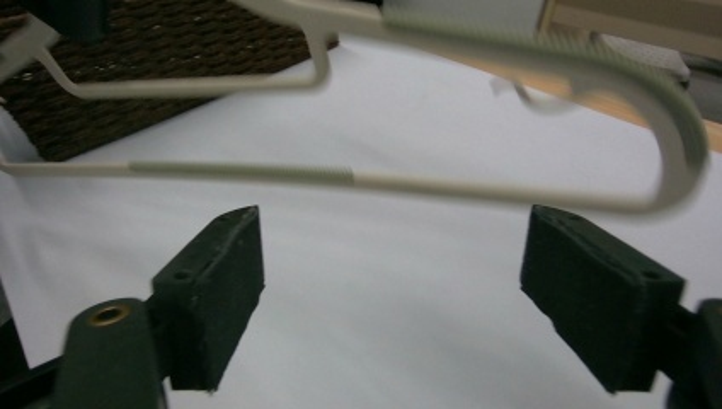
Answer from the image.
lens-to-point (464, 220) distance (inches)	11.3
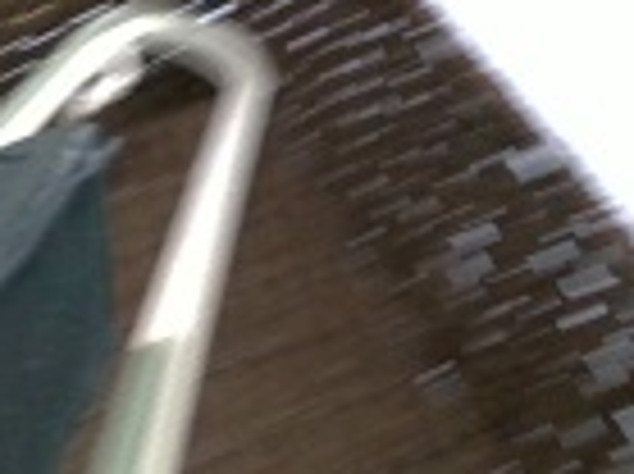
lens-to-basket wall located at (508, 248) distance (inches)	9.6
